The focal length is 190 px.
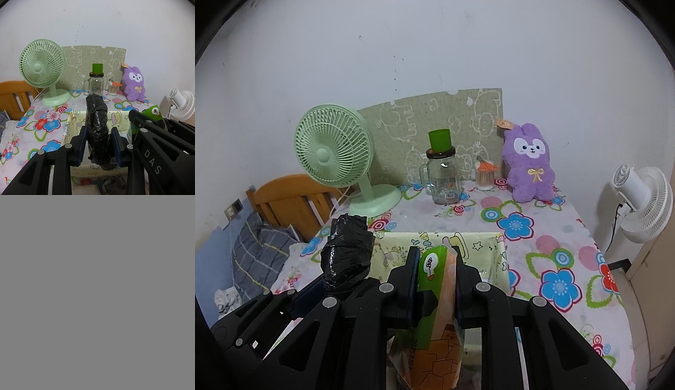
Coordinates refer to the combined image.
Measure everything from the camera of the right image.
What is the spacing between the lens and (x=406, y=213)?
483 mm

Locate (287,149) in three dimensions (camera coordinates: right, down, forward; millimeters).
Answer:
(-645, -247, 601)

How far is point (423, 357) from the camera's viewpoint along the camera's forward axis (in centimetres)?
6.1

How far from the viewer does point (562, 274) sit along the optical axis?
243mm

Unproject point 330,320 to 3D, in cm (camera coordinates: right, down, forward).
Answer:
(-4.0, 4.4, 5.3)

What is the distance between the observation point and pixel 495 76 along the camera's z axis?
0.40 m

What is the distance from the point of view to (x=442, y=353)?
0.06 meters

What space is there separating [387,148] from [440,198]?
258 millimetres

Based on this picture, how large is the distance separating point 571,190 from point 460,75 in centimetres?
54.4

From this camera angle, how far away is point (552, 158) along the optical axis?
1.632 ft

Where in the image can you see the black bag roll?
(346, 255)

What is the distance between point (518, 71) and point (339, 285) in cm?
59.5

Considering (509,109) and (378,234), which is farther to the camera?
(509,109)

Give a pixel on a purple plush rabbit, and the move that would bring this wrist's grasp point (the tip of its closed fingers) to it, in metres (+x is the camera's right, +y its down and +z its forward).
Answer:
[529, 162], offset (0.238, -0.145, 0.278)

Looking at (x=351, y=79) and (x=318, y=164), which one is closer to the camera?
(x=318, y=164)

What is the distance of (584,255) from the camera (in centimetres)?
25.7

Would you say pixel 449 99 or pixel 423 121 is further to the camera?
pixel 423 121

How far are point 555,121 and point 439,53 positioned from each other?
397 millimetres

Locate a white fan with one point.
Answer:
(642, 197)

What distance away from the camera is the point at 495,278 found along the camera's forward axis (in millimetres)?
202
